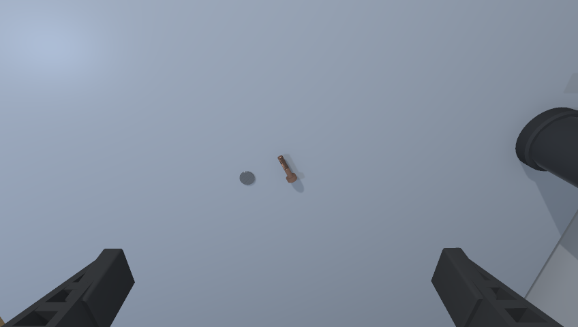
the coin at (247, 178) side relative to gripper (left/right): left
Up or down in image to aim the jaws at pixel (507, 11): up
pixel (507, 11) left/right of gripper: right
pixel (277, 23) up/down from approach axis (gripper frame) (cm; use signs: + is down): -6.7
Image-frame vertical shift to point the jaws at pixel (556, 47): up
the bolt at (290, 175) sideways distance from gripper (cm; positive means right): +0.7
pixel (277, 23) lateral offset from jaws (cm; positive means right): -0.8
